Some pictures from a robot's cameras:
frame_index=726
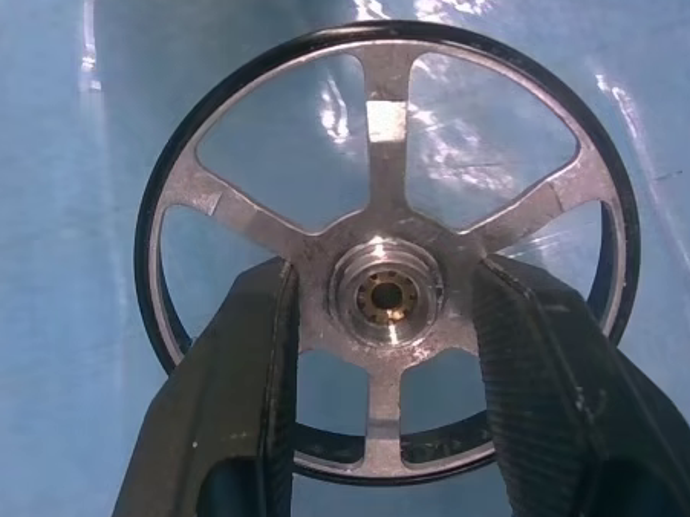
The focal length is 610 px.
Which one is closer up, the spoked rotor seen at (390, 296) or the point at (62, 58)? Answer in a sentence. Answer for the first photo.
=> Between the spoked rotor seen at (390, 296) and the point at (62, 58), the one that comes first in depth is the spoked rotor seen at (390, 296).
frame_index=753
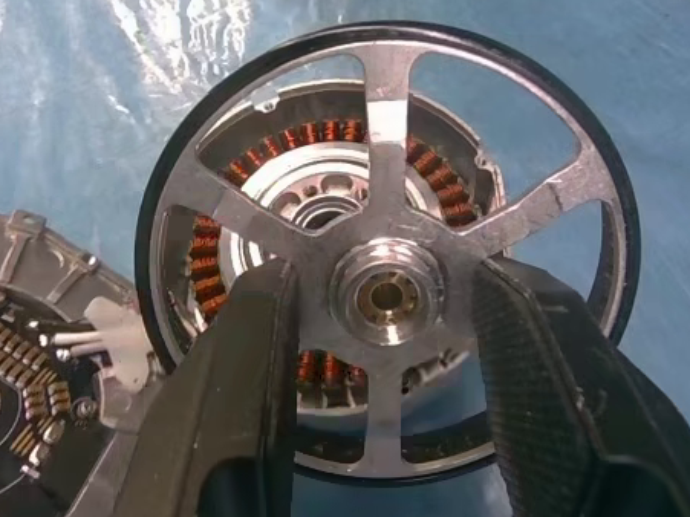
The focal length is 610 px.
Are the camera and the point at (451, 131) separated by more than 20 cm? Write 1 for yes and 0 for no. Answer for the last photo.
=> 0
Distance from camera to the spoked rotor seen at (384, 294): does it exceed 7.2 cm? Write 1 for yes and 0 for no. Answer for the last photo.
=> 1
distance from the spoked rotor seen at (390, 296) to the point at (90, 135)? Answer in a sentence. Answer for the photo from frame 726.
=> Taking depth into account, the spoked rotor seen at (390, 296) and the point at (90, 135) are 12.8 cm apart.
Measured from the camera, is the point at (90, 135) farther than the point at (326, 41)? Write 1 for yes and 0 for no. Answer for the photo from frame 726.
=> 1
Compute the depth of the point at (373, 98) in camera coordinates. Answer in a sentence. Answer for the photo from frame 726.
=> Measured from the camera, the point at (373, 98) is 9.5 cm away.
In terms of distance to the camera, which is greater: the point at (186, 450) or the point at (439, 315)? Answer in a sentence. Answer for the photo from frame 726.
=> Between the point at (439, 315) and the point at (186, 450), the one that lies farther from the camera is the point at (439, 315).
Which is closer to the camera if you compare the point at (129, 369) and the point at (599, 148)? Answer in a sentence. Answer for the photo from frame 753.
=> In the comparison between the point at (129, 369) and the point at (599, 148), the closer to the camera is the point at (599, 148).
